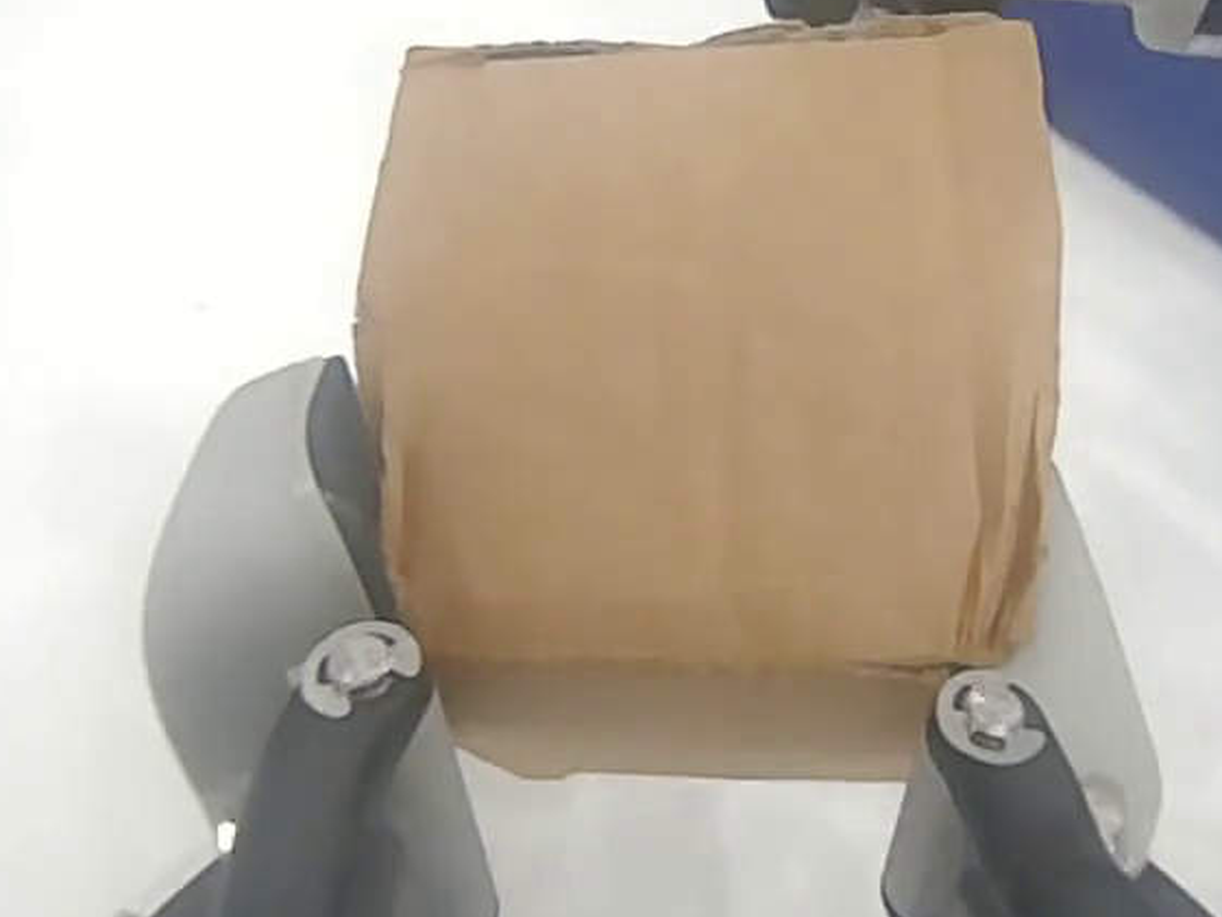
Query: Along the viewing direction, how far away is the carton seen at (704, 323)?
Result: Approximately 12 cm.
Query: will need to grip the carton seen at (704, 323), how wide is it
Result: Approximately 8 cm.
